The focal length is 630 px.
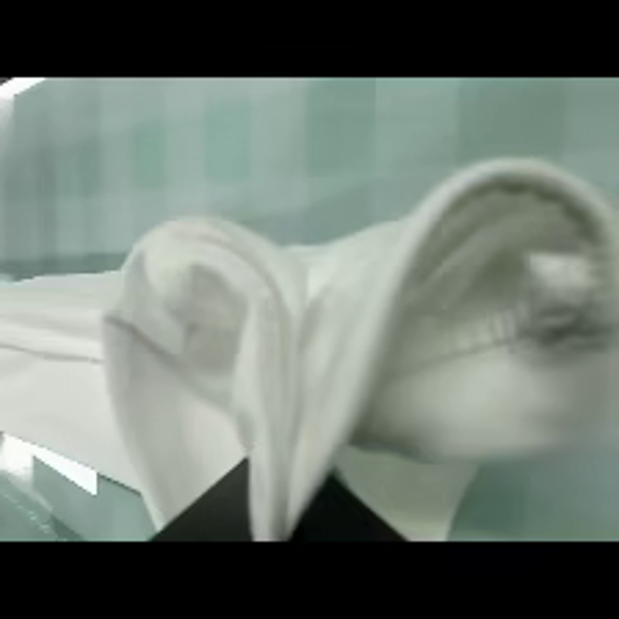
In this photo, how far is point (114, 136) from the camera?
0.379 m

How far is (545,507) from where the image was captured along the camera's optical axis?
23.2cm

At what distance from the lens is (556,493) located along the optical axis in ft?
0.749

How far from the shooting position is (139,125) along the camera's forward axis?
361 mm

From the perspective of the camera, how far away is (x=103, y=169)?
390 millimetres

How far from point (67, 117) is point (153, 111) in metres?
0.097

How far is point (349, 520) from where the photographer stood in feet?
0.462

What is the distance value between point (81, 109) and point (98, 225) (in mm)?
75

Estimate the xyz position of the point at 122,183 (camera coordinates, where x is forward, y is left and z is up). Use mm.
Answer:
(378, 87, 96)

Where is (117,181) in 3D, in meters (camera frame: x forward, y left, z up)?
(0.381, 0.091, 0.098)

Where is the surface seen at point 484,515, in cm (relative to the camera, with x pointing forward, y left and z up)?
(24.9, -8.5, -6.7)

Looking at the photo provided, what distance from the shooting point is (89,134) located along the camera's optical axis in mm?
398

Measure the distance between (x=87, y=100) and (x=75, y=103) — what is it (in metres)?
0.014

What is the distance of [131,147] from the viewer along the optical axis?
36.8 centimetres

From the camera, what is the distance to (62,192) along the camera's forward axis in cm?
43.1
